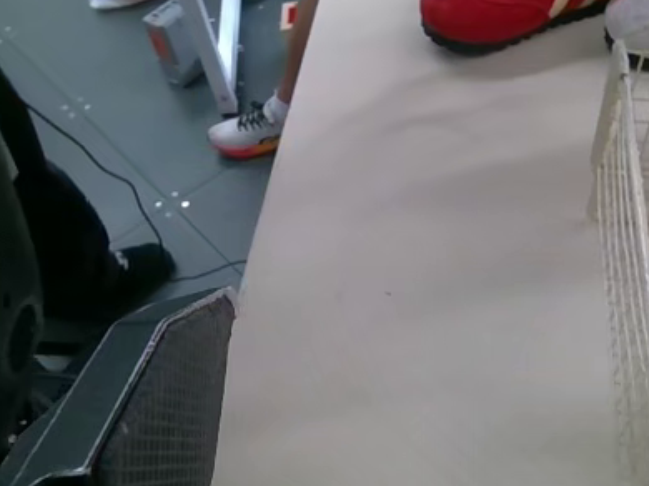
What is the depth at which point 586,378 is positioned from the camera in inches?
11.05

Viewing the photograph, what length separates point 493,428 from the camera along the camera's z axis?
10.80 inches

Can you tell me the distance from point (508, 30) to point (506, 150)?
3.76 inches

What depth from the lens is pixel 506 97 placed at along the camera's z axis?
0.410 m

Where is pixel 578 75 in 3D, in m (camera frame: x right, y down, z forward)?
(0.165, -0.110, 0.412)

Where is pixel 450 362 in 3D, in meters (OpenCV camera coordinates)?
(0.059, 0.056, 0.299)

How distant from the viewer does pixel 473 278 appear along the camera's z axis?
0.327 meters

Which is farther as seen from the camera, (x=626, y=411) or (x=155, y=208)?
(x=155, y=208)

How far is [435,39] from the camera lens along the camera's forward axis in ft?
1.446

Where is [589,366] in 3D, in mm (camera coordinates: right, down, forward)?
(122, 57, 284)

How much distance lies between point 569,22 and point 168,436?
0.450 meters

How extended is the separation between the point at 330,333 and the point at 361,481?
0.077 m

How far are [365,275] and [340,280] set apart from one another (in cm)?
1.3

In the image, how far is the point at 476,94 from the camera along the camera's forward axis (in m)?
0.417

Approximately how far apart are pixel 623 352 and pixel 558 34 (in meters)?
0.251

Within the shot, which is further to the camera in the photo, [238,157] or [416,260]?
[238,157]

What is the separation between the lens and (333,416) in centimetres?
29.2

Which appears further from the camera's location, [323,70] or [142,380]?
[323,70]

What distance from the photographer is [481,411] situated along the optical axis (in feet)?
0.920

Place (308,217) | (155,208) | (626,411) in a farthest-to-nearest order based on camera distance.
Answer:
(155,208) → (308,217) → (626,411)

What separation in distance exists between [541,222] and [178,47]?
56.05 inches

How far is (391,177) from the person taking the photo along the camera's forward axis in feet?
1.253

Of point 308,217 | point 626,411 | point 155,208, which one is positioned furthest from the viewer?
point 155,208
